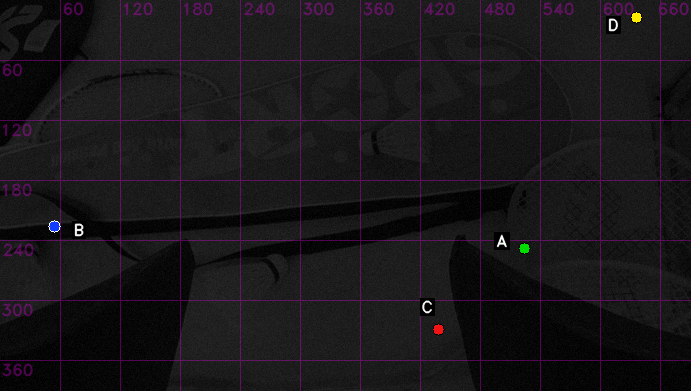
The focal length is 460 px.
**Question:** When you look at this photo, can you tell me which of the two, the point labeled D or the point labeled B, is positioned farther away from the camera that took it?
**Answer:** The point labeled D

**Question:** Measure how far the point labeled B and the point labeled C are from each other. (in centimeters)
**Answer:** 41.5 centimetres

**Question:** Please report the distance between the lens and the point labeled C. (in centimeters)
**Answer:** 43.6 centimetres

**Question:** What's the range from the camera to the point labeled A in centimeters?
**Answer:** 45.7 centimetres

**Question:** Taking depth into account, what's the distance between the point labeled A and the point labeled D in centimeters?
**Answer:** 32.5 centimetres

